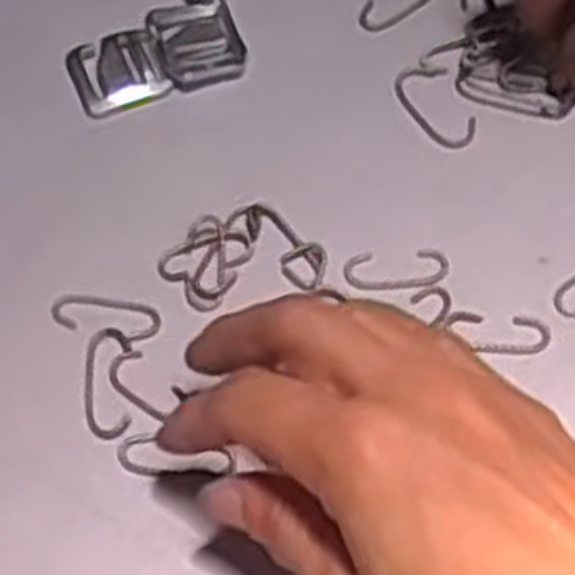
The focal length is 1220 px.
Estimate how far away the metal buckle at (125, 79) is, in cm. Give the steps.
Opposite edges: (74, 89), (159, 58)
Real span ≈ 3.1 cm
Apparent span = √((159 - 74)² + (89 - 58)²) = 90 px
Depth = focal length × real span / apparent span = 1220 × 3.1 / 90 = 42.0 cm
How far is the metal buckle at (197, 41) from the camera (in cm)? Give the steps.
Opposite edges: (158, 59), (241, 36)
Real span ≈ 3.0 cm
Apparent span = √((241 - 158)² + (59 - 36)²) = 86 px
Depth = focal length × real span / apparent span = 1220 × 3.0 / 86 = 42.6 cm
